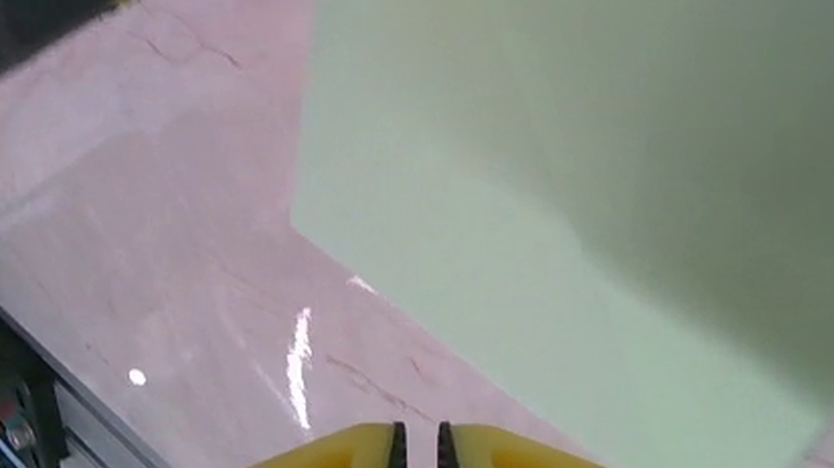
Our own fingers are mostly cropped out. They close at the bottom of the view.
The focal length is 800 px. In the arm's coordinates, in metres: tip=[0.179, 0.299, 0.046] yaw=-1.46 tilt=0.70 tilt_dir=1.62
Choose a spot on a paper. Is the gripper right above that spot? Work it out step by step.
Paper: at (683, 120)
Going straight down, the gripper lands at: (588, 310)
Gap right in the image ≈ 0.011 m
Gap up in the image ≈ 0.033 m
Image right, in the arm's axes = (cos(yaw), sin(yaw)) = (cos(-1.46), sin(-1.46)) = (0.111, -0.994)
Image up, in the arm's axes = (-sin(yaw), cos(yaw)) = (0.994, 0.111)
Move = gap right × image right + gap up × image up = 0.011 × (0.111, -0.994) + 0.033 × (0.994, 0.111) = (0.034, -0.007) m
Target = tip + move = (0.179, 0.299) + (0.034, -0.007) = (0.213, 0.292) m
Length of the move = √(0.034² + (-0.007)²) = 0.035 m
Lined up (within 0.02 m)? 0.035 ≥ 0.02, so no
